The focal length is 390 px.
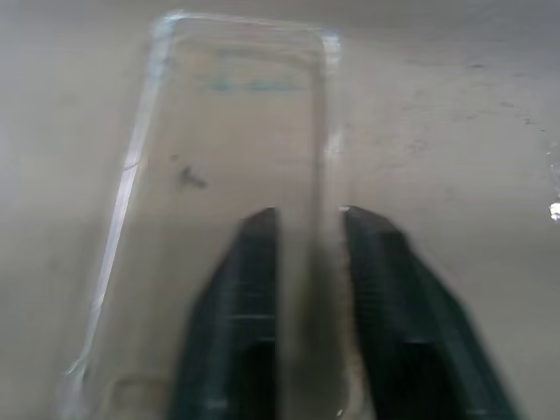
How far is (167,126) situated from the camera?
0.11 meters

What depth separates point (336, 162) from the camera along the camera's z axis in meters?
0.11

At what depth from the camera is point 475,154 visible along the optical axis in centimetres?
12.1

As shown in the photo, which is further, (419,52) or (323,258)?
(419,52)

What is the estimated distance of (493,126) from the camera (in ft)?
0.41

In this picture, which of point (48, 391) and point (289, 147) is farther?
point (289, 147)

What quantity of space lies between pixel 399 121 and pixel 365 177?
2.5cm

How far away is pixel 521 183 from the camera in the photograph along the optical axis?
0.386 ft

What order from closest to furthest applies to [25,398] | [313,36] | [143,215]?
[25,398] → [143,215] → [313,36]

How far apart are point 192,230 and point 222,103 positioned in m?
0.04

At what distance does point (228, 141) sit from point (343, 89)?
0.04 m

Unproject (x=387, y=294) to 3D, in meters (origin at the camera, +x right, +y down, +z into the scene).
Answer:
(0.019, 0.015, 0.069)

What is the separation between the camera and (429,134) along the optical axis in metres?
0.12

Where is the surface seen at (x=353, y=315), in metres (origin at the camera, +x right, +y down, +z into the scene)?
(0.017, 0.024, 0.088)

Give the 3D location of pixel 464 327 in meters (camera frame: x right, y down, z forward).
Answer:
(0.031, 0.020, 0.067)

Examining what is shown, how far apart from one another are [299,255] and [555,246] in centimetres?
7.2

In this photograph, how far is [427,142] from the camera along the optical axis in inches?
4.74

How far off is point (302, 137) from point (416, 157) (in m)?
0.04

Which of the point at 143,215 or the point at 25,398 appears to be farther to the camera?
the point at 143,215

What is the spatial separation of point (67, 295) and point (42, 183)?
3.3 centimetres

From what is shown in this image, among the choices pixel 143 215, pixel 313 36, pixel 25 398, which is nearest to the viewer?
pixel 25 398

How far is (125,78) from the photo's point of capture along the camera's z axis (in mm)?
119

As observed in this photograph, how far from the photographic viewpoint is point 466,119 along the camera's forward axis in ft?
0.41
